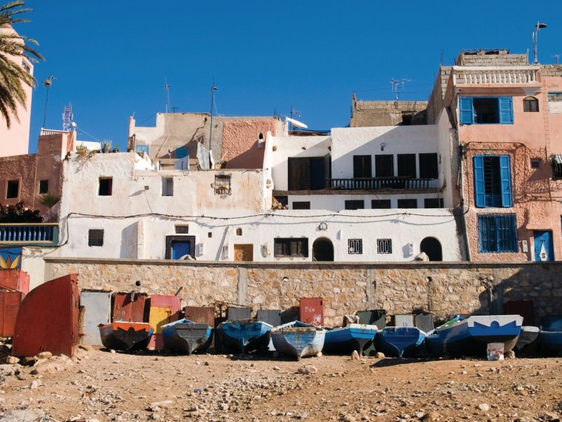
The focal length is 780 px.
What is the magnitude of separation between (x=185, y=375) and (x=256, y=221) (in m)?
13.9

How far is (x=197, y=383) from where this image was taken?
19.7m

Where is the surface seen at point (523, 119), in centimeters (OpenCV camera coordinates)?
(1072, -406, 3450)

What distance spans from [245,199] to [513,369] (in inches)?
674

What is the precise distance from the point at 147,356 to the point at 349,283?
27.4 ft

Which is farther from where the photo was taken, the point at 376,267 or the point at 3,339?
the point at 376,267

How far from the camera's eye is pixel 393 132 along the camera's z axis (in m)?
38.1

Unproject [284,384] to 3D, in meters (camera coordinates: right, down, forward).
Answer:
(0.08, 4.33, 19.48)

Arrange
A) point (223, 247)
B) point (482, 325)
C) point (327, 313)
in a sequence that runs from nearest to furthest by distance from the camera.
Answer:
point (482, 325) → point (327, 313) → point (223, 247)

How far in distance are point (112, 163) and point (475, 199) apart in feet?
52.9

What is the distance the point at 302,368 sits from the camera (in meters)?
21.2

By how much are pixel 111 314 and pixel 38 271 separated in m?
6.02

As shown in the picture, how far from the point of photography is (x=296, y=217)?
34.0 metres

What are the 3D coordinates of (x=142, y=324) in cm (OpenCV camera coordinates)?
(-431, 355, 2434)

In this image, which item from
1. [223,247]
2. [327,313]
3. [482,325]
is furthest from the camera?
[223,247]

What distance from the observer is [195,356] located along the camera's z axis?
78.7ft

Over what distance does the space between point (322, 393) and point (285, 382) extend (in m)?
1.70

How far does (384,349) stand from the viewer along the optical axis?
949 inches

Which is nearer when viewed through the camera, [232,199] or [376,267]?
[376,267]

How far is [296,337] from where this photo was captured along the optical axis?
23.2 meters

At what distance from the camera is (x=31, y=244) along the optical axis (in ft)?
109

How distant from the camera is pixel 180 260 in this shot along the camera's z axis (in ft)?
95.8

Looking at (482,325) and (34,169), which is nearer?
(482,325)
